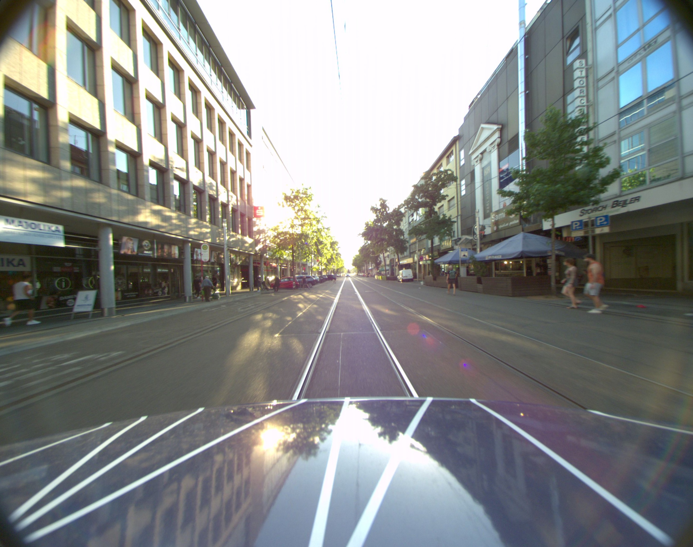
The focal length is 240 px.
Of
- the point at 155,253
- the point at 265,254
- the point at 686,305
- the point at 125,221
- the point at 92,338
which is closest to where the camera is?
the point at 92,338

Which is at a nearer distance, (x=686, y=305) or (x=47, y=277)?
(x=686, y=305)

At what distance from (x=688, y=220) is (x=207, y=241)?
24087mm

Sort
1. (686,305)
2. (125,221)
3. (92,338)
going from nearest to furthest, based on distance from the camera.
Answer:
(92,338) < (686,305) < (125,221)

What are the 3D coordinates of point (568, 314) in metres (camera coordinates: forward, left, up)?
(7.99, -7.25, -1.26)

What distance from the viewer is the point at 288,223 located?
2690 cm

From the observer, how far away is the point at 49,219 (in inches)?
333

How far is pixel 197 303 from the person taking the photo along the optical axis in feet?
49.8

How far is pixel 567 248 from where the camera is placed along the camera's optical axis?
40.9 feet

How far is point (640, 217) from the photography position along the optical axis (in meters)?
10.2

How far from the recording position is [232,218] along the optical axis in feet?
69.9

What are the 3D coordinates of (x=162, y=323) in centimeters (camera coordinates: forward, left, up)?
(937, 712, -182)

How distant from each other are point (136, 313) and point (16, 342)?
5284 millimetres

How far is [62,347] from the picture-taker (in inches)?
254

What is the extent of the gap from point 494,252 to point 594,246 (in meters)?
4.86

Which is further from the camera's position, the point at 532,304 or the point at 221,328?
the point at 532,304

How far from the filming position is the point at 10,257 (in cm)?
961

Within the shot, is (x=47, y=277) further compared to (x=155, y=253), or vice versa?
(x=47, y=277)

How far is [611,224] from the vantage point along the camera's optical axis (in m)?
11.7

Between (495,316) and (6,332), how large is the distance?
53.9 feet

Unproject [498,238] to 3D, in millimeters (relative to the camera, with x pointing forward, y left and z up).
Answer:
(17185, -10664, 2670)

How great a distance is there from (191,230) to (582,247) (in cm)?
2322

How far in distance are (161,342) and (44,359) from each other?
2.07 meters
